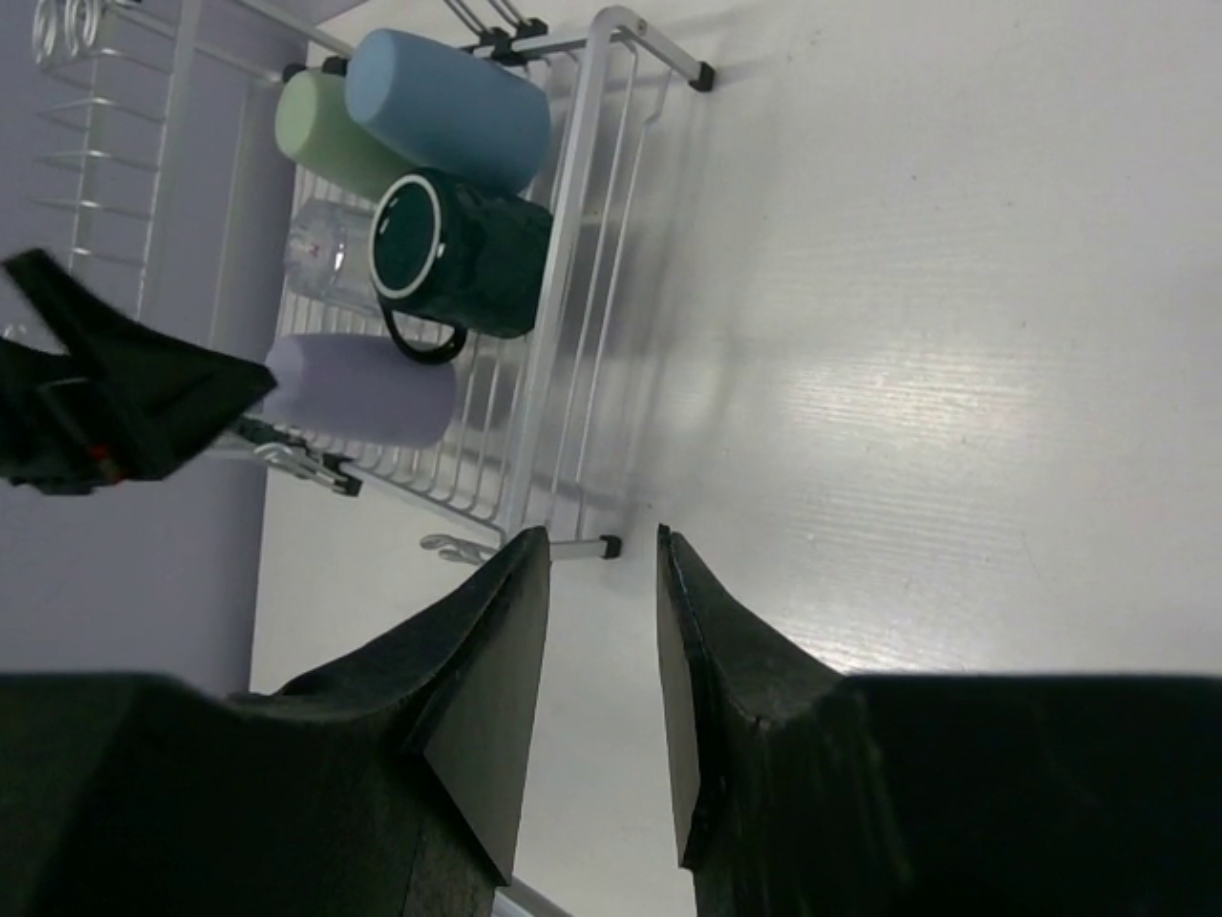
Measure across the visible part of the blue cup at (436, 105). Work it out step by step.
Real size ≈ 12.0 cm
Edges: (348, 72), (548, 148)
Size in the image = sqrt((548 - 348)^2 + (148 - 72)^2) = 214 px
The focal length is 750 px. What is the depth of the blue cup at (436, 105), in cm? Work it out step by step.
Distance from the camera = focal length * real size / size in the image = 750 * 12.0 / 214 = 42.1 cm
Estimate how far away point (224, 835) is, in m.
0.039
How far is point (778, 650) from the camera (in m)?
0.087
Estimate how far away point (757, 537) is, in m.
0.421
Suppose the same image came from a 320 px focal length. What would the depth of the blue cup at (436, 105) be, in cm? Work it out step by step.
Distance from the camera = focal length * real size / size in the image = 320 * 12.0 / 214 = 17.9 cm
